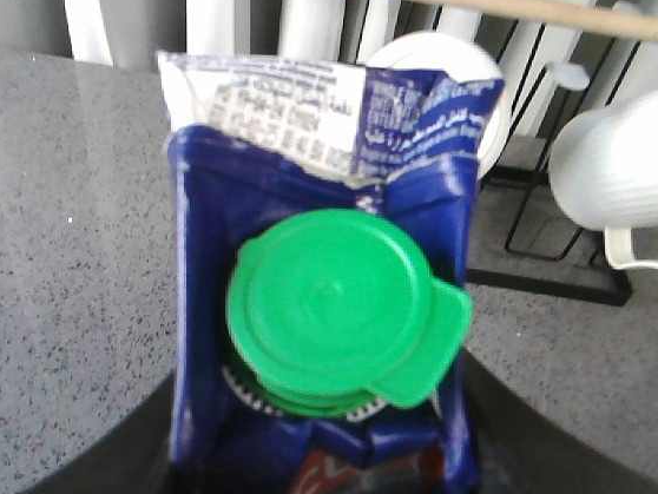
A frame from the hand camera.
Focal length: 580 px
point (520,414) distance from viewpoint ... 3.3 in
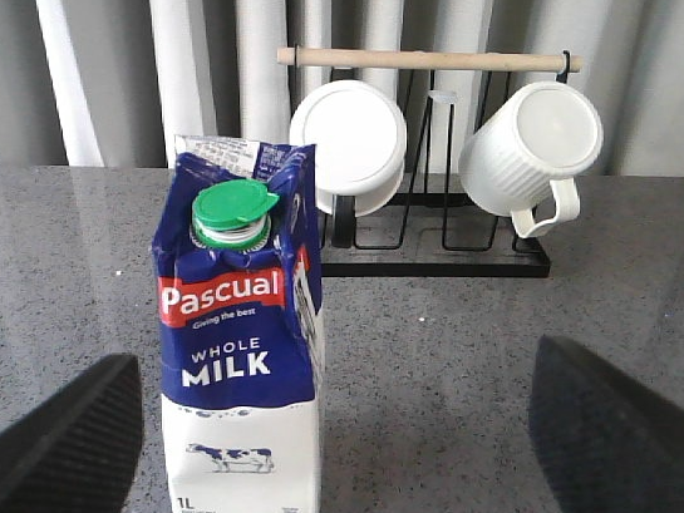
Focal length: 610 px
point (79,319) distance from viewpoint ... 18.6 in
